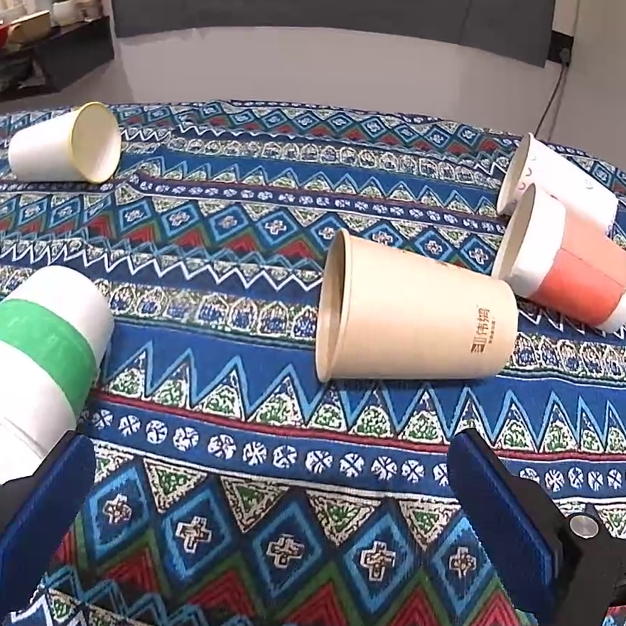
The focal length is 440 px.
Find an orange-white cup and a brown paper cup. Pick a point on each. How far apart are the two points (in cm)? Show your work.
Orange-white cup: at (556, 261), depth ~ 20.7 cm
Brown paper cup: at (394, 312), depth ~ 17.1 cm
Difference across the image ~ 11.5 cm
Depth difference = 20.7 - 17.1 = 3.6 cm
Distance = sqrt(difference across the image**2 + depth difference**2) = sqrt(11.5**2 + 3.6**2) = 12.1 cm
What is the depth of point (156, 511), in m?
0.167
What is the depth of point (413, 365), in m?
0.183
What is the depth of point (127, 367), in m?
0.220
